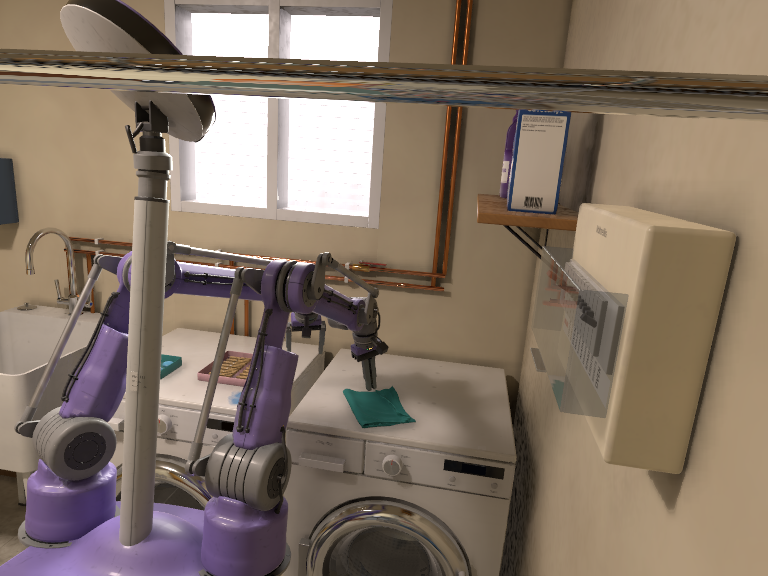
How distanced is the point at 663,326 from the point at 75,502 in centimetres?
99.0

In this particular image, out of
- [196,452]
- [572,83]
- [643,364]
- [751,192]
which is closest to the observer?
[572,83]

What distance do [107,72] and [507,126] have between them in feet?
5.578

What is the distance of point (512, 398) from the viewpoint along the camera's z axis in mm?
1850

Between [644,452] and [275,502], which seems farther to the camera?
[275,502]

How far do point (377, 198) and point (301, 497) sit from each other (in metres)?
0.986

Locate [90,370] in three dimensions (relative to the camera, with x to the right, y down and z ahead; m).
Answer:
(-0.548, 0.154, 0.949)

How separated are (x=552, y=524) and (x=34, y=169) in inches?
85.47

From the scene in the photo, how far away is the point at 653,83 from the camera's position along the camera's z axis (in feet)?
0.217

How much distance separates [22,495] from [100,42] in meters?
2.225

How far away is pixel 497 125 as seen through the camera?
64.96 inches

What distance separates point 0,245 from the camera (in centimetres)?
209.1

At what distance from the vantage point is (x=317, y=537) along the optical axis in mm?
1363

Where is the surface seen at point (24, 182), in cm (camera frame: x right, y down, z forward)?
(-141.9, -41.6, 200.5)

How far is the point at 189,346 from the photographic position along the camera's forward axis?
180.8 centimetres

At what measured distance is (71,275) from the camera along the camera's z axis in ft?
6.518

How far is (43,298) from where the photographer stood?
83.16 inches

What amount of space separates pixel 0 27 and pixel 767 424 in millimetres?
2504

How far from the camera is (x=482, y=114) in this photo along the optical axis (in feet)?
5.415

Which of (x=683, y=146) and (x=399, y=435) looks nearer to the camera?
(x=683, y=146)

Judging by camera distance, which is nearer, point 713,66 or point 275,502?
point 713,66

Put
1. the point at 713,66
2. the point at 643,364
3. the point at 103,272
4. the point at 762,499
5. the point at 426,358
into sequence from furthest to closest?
the point at 103,272 > the point at 426,358 > the point at 713,66 > the point at 643,364 > the point at 762,499

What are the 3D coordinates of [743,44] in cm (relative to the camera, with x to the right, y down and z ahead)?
(33.2, -22.5, 46.9)
